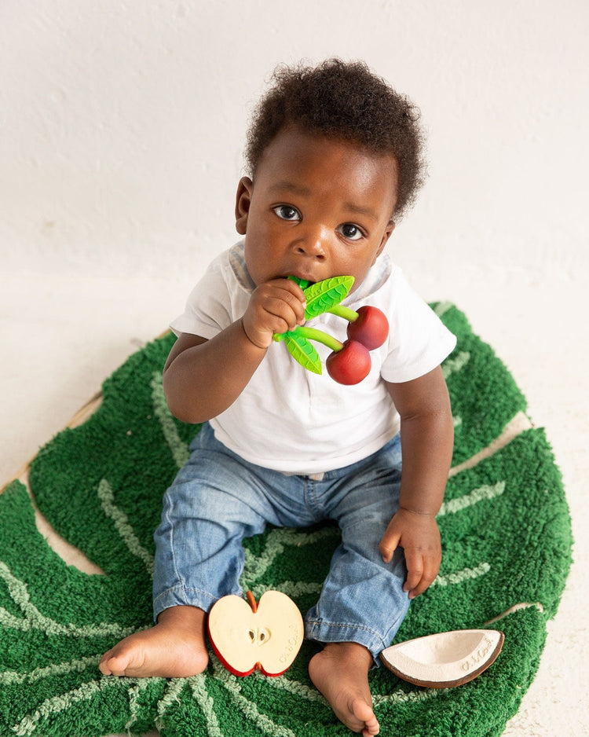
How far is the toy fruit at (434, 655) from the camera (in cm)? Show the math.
Edges: (380, 659), (504, 637)
Physical size ~ 15.1 cm
Size in the image = sqrt((504 - 380)**2 + (659 - 637)**2) = 126 px
Focal length ~ 840 px
Depth = focal length * physical size / size in the image = 840 * 15.1 / 126 = 100.7 cm
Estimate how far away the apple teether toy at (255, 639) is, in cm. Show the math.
Edges: (207, 633), (304, 633)
Physical size ~ 11.9 cm
Size in the image = 304 - 207 = 97 px
Depth = focal length * physical size / size in the image = 840 * 11.9 / 97 = 103.1 cm
